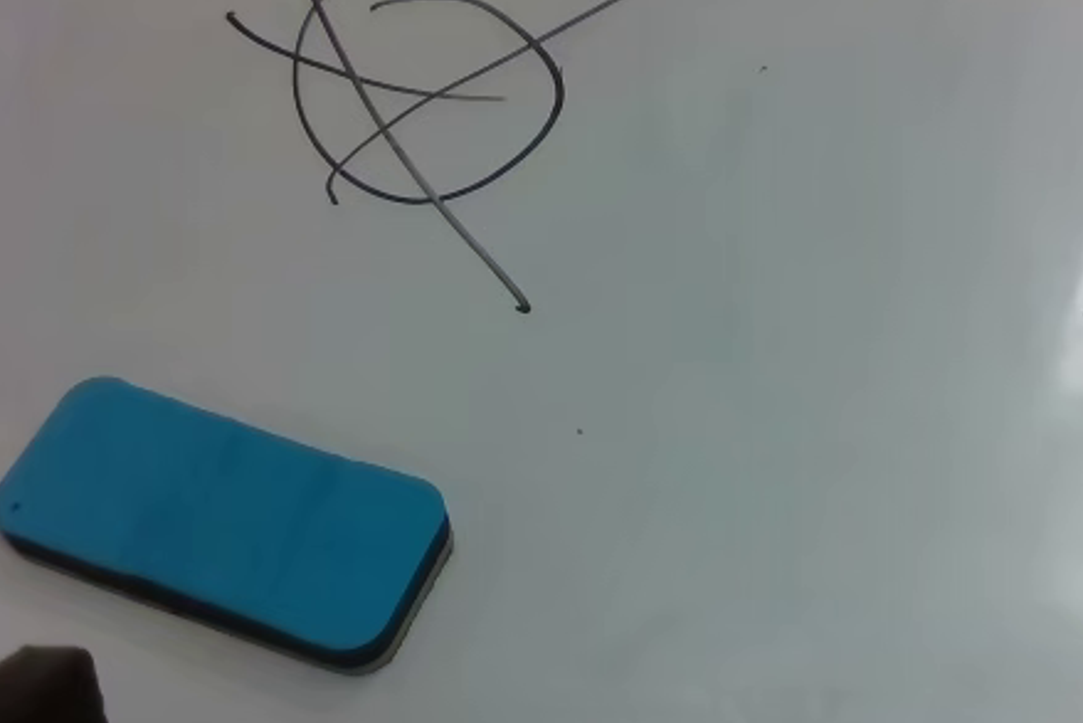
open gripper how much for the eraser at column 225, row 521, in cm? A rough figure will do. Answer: 5 centimeters
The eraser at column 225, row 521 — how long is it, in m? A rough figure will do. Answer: 0.11 meters
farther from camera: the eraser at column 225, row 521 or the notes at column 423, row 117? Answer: the notes
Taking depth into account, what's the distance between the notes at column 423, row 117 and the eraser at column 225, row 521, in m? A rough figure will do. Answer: 0.16 meters
